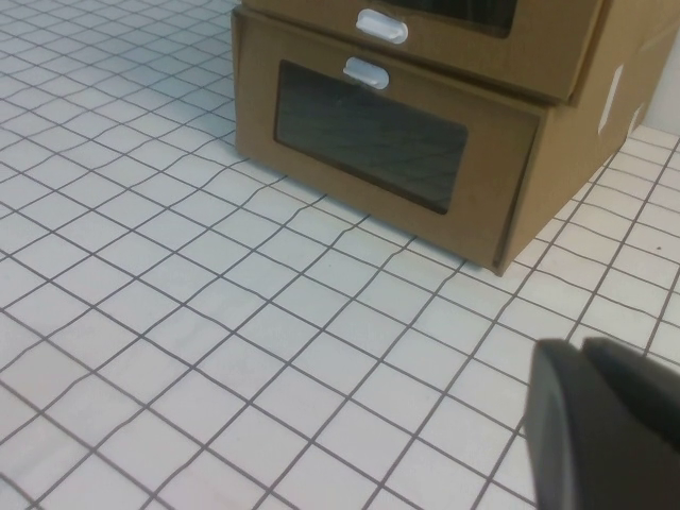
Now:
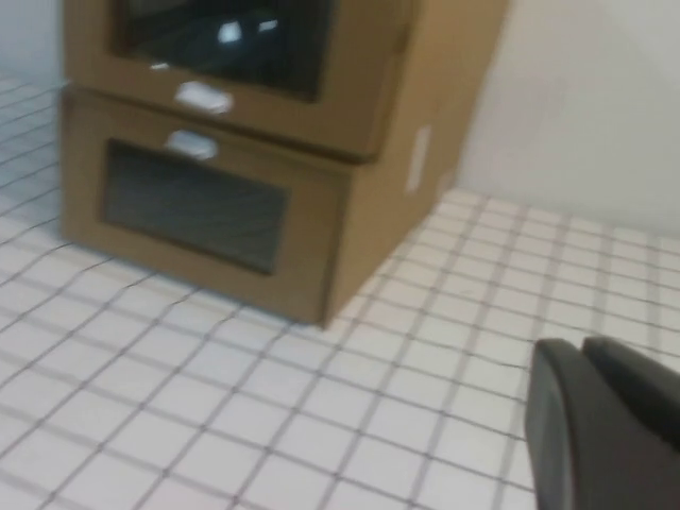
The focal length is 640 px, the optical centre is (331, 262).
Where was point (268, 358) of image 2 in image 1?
[440, 297]
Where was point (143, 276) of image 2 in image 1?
[316, 199]
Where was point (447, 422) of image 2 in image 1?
hidden
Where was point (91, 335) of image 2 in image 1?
[272, 253]
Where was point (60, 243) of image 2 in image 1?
[237, 159]
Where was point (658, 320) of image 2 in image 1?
out of view
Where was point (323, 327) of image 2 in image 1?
[498, 272]
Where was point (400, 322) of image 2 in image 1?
[581, 274]
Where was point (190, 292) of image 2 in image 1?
[361, 220]
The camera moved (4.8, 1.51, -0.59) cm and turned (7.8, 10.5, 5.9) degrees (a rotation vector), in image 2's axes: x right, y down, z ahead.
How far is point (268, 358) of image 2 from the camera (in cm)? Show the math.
Match in image 1: (440, 297)
Lens distortion: small
Corrected for the turn = (440, 297) rotated by (-7.8, -10.5, -5.9) degrees = (330, 379)
Shift in x = 330 − 268 = 62 px
Pixels from centre = 330 − 331 = -1 px
Depth = (focal length × move right − pixels from centre × move ahead) / shift = (640 × 4.8 − (-1) × (-0.59)) / 62 = (3072 − 0.59) / 62 = 3071.41 / 62 = 49.5 cm
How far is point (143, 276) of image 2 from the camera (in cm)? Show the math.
Match in image 1: (316, 199)
Lens distortion: small
Corrected for the turn = (316, 199) rotated by (-7.8, -10.5, -5.9) degrees = (195, 294)
Shift in x = 195 − 143 = 52 px
Pixels from centre = 195 − 331 = -136 px
Depth = (focal length × move right − pixels from centre × move ahead) / shift = (640 × 4.8 − (-136) × (-0.59)) / 52 = (3072 − 80.24) / 52 = 2991.76 / 52 = 57.5 cm
